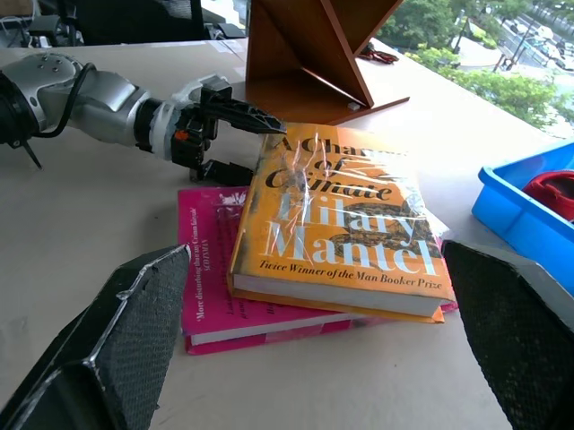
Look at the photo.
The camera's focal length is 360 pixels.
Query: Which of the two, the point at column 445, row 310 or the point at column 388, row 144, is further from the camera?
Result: The point at column 388, row 144.
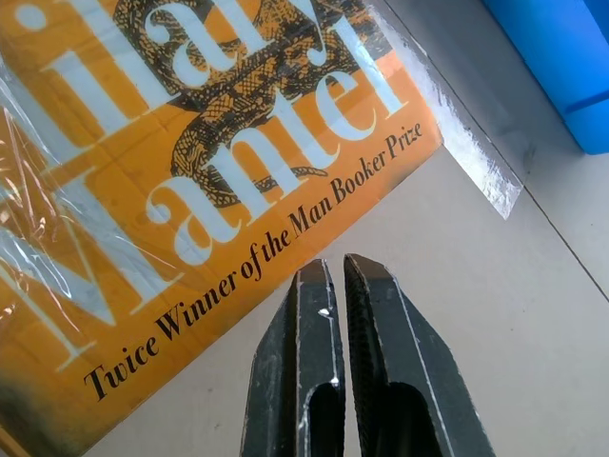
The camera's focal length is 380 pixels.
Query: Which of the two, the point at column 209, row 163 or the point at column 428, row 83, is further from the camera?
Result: The point at column 428, row 83.
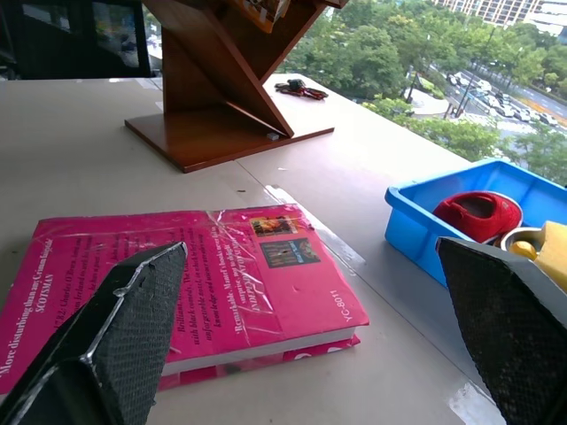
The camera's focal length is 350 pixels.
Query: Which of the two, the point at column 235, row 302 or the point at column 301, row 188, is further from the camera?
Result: The point at column 301, row 188.
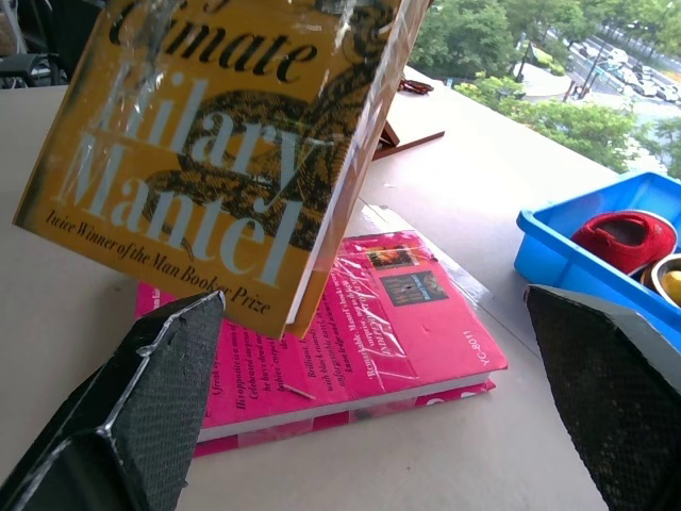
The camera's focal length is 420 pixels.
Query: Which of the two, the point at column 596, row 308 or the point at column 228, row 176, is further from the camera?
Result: The point at column 228, row 176.
